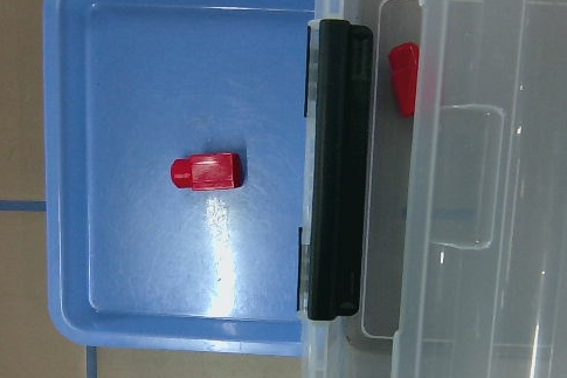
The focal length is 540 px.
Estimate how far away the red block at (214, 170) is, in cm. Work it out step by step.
Real size ≈ 6.1 cm
Opposite edges: (171, 174), (241, 169)
Apparent size = √((241 - 171)² + (174 - 169)²) = 70 px
Depth = focal length × real size / apparent size = 540 × 6.1 / 70 = 47.1 cm
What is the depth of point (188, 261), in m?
0.507
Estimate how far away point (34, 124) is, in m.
0.499
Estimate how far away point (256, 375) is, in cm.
51.9
